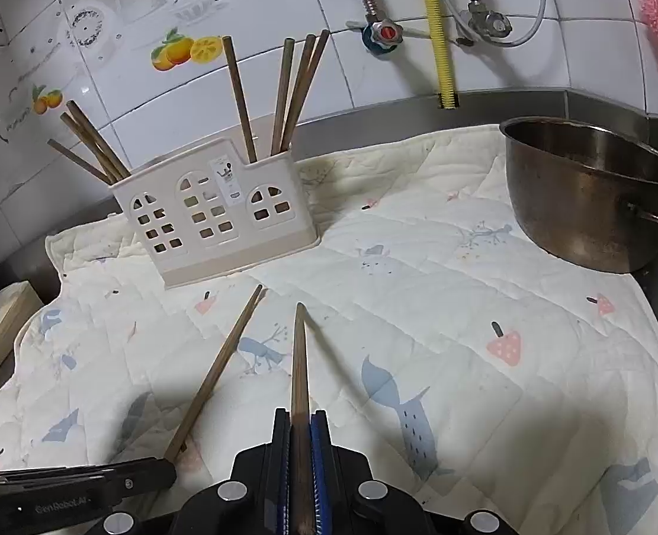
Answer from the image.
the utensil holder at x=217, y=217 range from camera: 14.2 in
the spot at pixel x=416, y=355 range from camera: 8.8 in
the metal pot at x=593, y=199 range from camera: 8.4 in
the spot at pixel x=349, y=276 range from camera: 12.7 in
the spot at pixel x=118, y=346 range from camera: 13.0 in
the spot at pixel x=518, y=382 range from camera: 7.2 in
